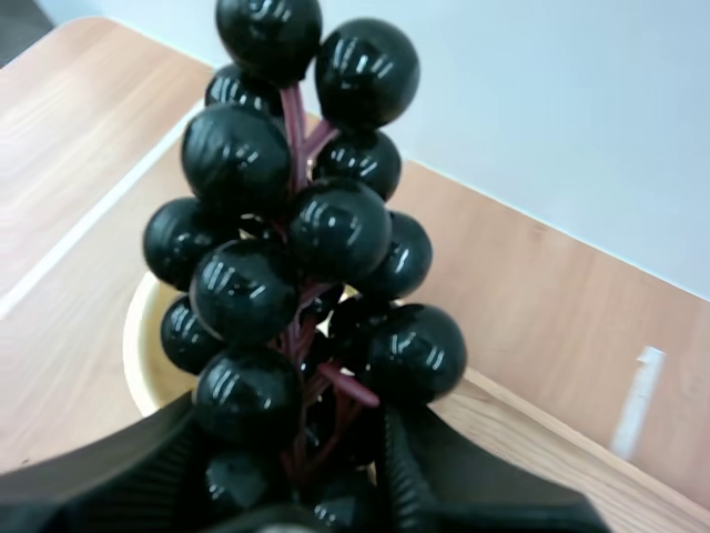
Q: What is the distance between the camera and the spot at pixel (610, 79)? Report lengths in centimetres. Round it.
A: about 23 cm
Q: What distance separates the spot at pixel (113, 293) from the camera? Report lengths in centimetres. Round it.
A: about 35 cm
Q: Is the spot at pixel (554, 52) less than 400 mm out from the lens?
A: yes
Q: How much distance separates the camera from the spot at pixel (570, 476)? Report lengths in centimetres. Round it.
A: about 28 cm
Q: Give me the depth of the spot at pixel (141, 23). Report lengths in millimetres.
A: about 460 mm
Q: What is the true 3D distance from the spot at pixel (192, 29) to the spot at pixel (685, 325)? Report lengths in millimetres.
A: about 503 mm
